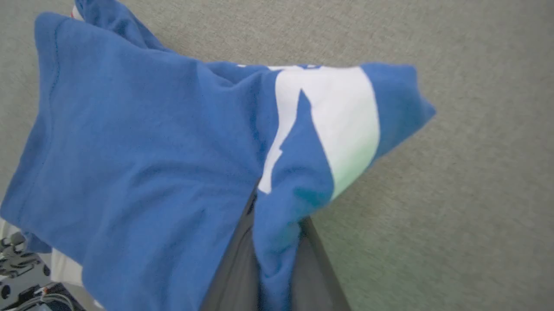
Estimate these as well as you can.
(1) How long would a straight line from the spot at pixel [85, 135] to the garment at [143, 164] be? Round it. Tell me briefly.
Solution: It's about 4 centimetres.
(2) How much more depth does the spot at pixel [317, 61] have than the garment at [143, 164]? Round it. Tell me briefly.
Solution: It's 4 centimetres farther away.
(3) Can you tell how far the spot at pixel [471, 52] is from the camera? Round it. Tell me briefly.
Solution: About 14 centimetres from the camera.
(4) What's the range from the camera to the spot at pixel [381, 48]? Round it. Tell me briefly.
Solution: 14 centimetres from the camera.
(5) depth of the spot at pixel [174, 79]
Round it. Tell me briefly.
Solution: That's 11 centimetres.
